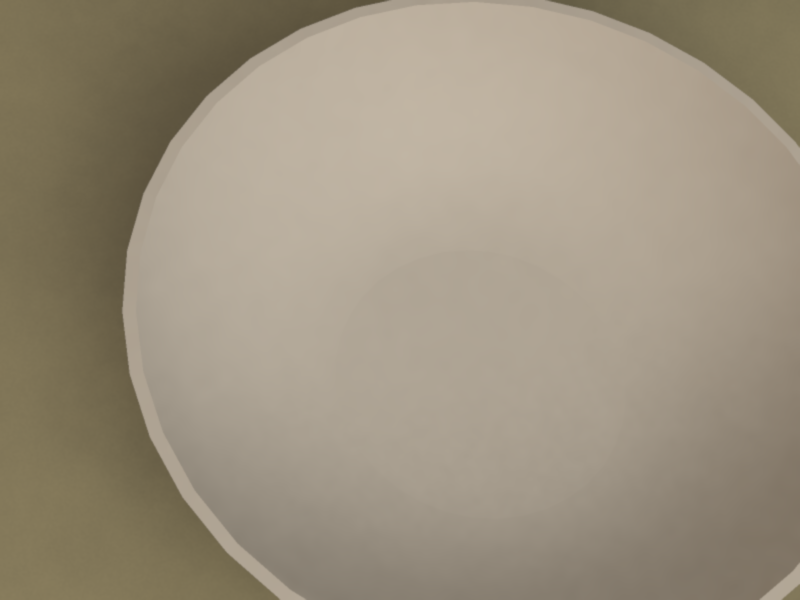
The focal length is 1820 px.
Please report the distance between the lens and the bowl at pixel (478, 313). Use a full sentence.

The range from the camera to the bowl at pixel (478, 313) is 18.3 in.

Please report the distance between the lens and the spot at pixel (287, 361). Use a full sentence.

The range from the camera to the spot at pixel (287, 361) is 17.8 in.

Please report the distance between the lens and the spot at pixel (156, 141). Use a full sentence.

The range from the camera to the spot at pixel (156, 141) is 18.9 in.

Please report the distance between the lens and the spot at pixel (284, 83). Use a full sentence.

The range from the camera to the spot at pixel (284, 83) is 17.8 in.

Please report the distance between the lens and the spot at pixel (543, 96). Use a full sentence.

The range from the camera to the spot at pixel (543, 96) is 18.7 in.

